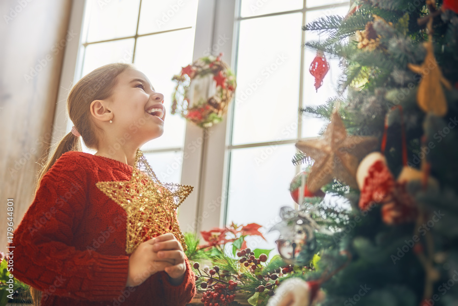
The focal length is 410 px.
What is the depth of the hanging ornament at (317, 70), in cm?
119.9
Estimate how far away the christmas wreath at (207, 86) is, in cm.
159.1
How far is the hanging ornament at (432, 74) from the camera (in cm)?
56.2
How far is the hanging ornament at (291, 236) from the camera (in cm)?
72.6
